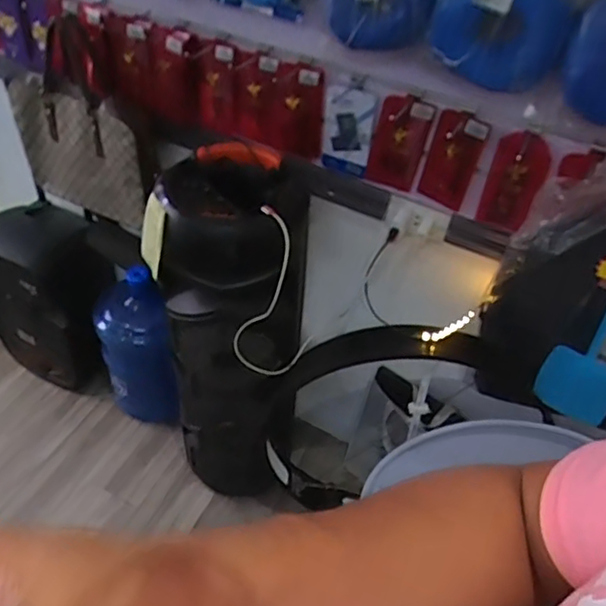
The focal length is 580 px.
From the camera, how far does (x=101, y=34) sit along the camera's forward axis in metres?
1.00

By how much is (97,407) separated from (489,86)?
131.7 cm

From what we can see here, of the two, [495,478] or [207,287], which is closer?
[495,478]

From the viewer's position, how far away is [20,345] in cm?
155.1

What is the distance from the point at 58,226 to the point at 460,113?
960 mm

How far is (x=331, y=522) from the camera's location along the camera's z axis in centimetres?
30.2

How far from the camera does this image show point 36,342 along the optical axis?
4.914 feet

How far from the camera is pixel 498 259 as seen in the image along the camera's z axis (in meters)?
1.03

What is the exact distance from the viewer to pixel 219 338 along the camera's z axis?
3.468 feet

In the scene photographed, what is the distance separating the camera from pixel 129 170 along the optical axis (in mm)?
1109

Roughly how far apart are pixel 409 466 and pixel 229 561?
3.214 feet

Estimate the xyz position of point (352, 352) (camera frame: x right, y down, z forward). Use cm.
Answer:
(9.1, 9.1, 106.7)

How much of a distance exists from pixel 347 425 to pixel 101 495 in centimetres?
65.9

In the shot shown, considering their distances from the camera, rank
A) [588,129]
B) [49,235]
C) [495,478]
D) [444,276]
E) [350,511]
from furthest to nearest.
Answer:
[49,235]
[444,276]
[588,129]
[495,478]
[350,511]

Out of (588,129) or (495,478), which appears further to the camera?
(588,129)

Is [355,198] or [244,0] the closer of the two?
[244,0]

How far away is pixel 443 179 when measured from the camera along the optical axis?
38.82 inches

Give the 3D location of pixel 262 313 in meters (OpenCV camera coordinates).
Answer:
(-0.067, 0.017, 0.970)

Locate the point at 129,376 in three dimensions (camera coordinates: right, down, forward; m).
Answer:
(-0.439, 0.186, 1.471)

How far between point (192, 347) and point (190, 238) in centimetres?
26.1

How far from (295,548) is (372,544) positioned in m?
0.04

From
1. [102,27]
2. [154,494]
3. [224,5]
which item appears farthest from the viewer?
[154,494]

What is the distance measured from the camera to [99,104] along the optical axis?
103.1 centimetres
